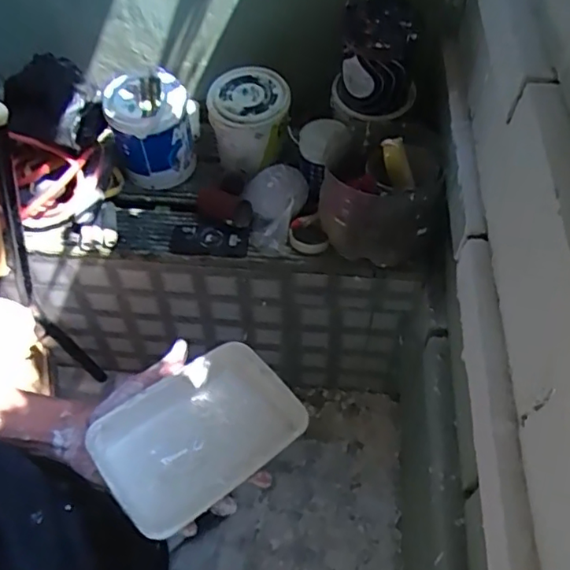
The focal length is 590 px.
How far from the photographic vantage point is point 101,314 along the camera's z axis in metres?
1.424

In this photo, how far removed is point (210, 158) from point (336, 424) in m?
0.777

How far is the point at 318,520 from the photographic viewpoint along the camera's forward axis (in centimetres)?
144.8

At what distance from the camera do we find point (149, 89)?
121.3 centimetres

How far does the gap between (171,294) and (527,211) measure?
774mm

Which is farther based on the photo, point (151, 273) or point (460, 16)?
point (151, 273)

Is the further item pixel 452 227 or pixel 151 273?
pixel 151 273

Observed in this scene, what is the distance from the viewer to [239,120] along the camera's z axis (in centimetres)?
120.3

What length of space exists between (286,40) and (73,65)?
0.465 m

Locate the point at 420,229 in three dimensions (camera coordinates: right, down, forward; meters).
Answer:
(0.251, -0.103, 1.091)

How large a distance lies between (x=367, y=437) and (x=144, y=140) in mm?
940

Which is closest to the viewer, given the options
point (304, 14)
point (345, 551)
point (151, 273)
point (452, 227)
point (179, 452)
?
point (179, 452)

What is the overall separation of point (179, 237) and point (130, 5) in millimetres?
491

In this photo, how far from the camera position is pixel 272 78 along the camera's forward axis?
1238 millimetres

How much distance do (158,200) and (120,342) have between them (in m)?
0.416

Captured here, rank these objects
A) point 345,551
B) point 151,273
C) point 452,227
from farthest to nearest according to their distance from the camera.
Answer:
1. point 345,551
2. point 151,273
3. point 452,227

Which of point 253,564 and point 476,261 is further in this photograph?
point 253,564

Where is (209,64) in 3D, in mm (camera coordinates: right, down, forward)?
(-175, -507, 1352)

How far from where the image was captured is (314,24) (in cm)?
113.1

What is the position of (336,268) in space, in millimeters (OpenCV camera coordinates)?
(107, -34, 1217)

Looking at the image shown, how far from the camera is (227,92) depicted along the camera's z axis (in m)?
1.216

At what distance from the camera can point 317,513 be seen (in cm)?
145.7

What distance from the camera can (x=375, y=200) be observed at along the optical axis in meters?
1.073
